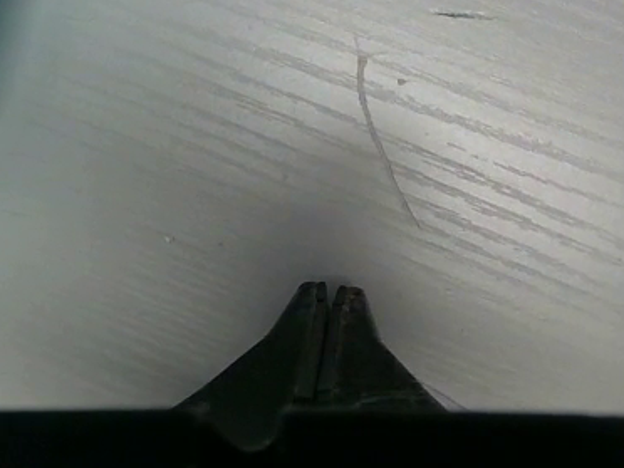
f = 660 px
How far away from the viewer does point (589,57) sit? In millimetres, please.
About 143 mm

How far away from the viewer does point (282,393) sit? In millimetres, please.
About 86 mm

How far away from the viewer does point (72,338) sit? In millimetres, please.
About 156 mm

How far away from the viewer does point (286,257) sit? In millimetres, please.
About 151 mm

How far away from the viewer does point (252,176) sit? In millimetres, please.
About 150 mm

